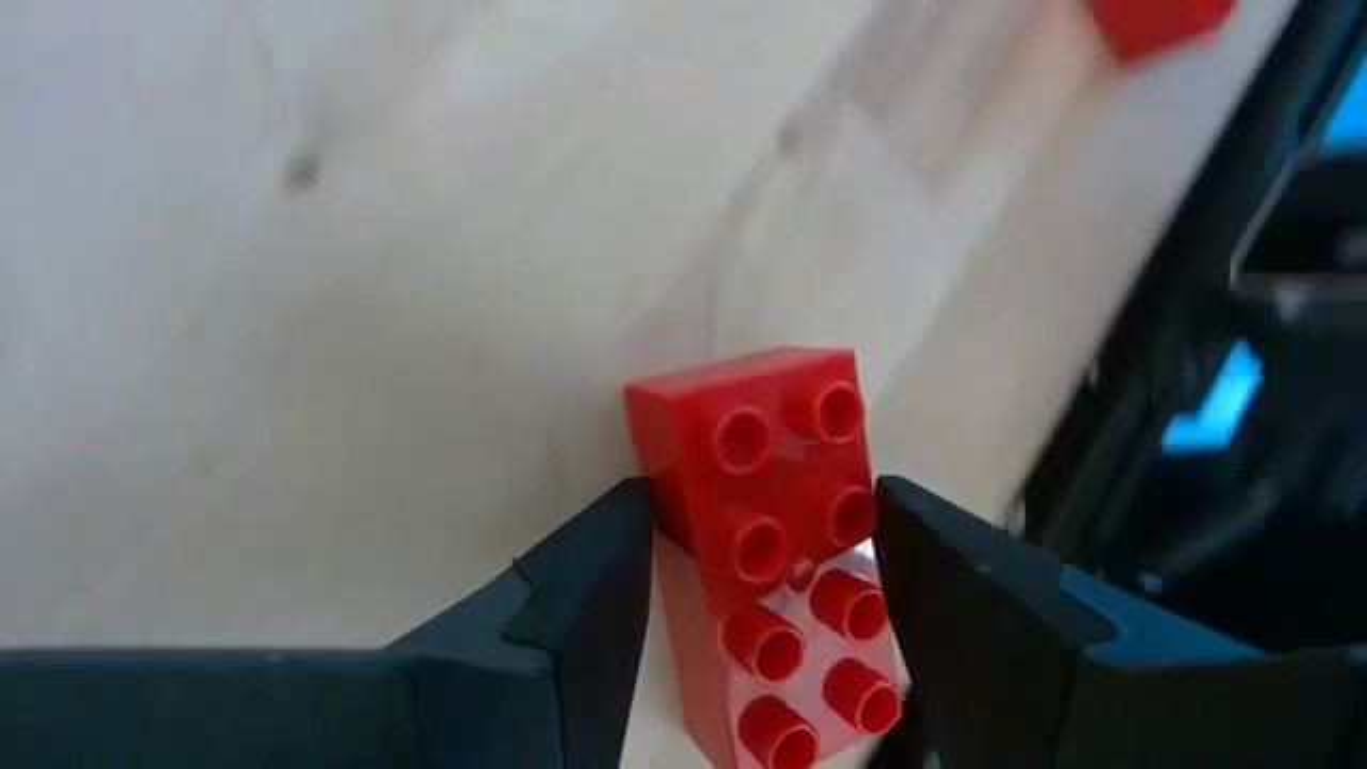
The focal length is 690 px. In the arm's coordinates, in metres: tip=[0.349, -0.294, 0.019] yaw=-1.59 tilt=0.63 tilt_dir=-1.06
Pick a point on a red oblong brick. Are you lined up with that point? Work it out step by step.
Red oblong brick: pixel (772, 532)
Spot straight below the gripper: (753, 512)
Error right in the picture ≈ -0.005 m (as if seen from straight overhead; perspective puts the point's pixel right of the landing spot)
Error up in the picture ≈ 0.000 m
Picture right, in the arm's axes = (cos(yaw), sin(yaw)) = (cos(-1.59), sin(-1.59)) = (-0.019, -1.000)
Picture up, in the arm's axes = (-sin(yaw), cos(yaw)) = (1.000, -0.019)
Move = error right * picture right + error up * picture up = -0.005 * (-0.019, -1.000) + 0.000 * (1.000, -0.019) = (0.000, 0.005) m
Goal = tip + move = (0.349, -0.294) + (0.000, 0.005) = (0.349, -0.289) m
Length of the move = sqrt(0.000^2 + 0.005^2) = 0.005 m
Lined up (within 0.02 m)? 0.005 < 0.02, so yes
